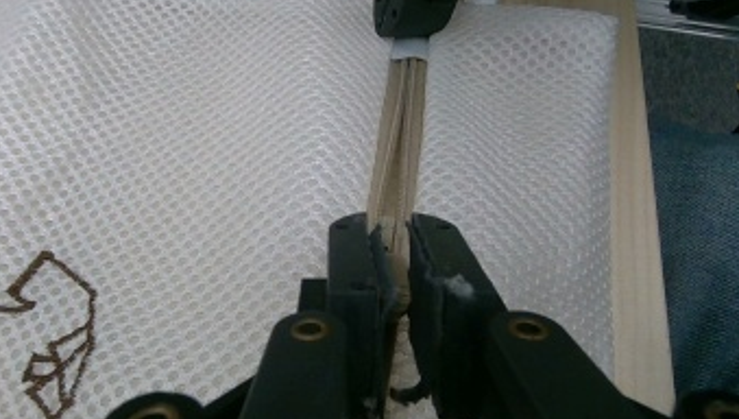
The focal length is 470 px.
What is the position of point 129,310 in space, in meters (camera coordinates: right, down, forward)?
(-0.065, 0.028, 0.125)

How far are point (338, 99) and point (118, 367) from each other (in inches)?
4.10

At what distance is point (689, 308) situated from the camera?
185mm

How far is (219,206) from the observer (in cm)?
14.1

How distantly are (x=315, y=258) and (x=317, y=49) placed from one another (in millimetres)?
79

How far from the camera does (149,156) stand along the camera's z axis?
0.485 feet

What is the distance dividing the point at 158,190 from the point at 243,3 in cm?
8.2

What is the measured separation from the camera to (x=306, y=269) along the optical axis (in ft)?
0.44

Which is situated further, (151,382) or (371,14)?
(371,14)

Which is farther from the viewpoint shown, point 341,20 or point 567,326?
point 341,20

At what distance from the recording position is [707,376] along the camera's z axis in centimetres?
18.5

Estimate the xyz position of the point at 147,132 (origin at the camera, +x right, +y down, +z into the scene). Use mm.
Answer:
(-73, -25, 152)

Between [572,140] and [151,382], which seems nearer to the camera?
[151,382]

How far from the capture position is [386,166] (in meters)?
0.15

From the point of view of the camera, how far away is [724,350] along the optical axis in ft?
0.60

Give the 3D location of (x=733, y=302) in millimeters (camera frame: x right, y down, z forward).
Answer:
(136, 35, 181)

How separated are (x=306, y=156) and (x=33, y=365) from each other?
0.09 m

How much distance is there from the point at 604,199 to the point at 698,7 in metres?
1.21

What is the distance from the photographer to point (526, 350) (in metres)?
0.06

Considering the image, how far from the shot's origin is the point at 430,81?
162mm

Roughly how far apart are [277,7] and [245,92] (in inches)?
1.57

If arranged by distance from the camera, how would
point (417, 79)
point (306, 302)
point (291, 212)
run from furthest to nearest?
point (417, 79)
point (291, 212)
point (306, 302)

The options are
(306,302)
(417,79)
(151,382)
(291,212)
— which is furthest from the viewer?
(417,79)
